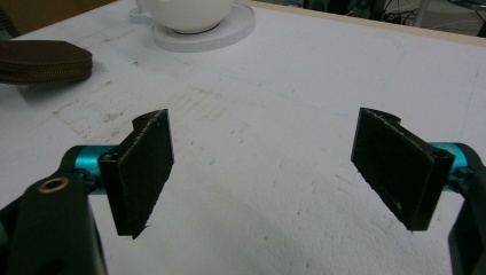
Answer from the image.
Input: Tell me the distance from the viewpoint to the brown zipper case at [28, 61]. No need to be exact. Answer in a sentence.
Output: The distance from the camera to the brown zipper case at [28, 61] is 11 inches.
